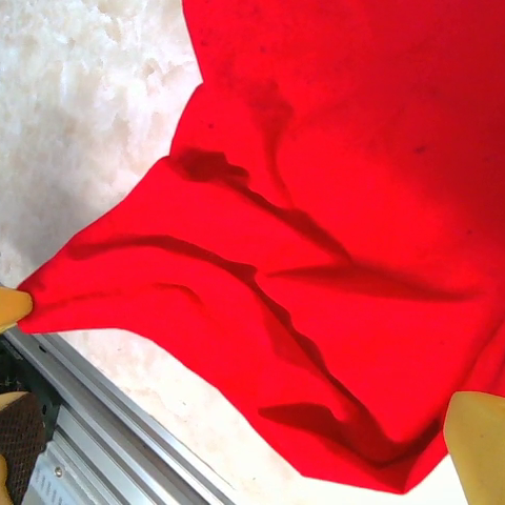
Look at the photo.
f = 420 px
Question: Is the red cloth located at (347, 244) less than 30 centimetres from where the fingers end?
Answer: yes

